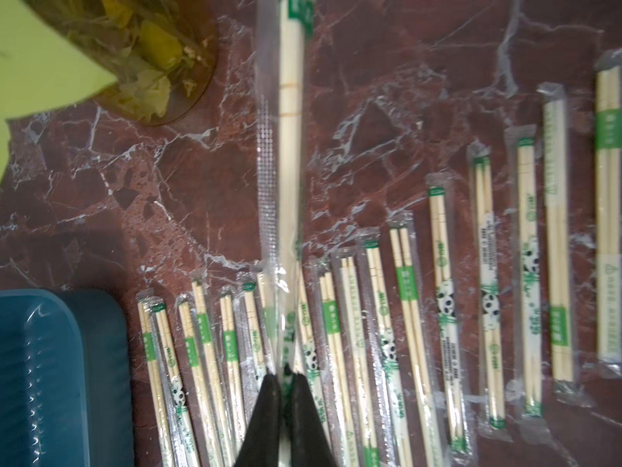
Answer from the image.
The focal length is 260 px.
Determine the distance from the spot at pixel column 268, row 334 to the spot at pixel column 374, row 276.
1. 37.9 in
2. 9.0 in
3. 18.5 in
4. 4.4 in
4

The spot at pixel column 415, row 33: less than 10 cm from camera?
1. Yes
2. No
2

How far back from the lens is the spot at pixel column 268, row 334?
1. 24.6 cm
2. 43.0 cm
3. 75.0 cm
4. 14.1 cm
1

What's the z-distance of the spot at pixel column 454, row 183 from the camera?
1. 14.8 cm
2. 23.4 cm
2

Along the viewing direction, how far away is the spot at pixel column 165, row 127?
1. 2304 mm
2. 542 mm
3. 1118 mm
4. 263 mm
4

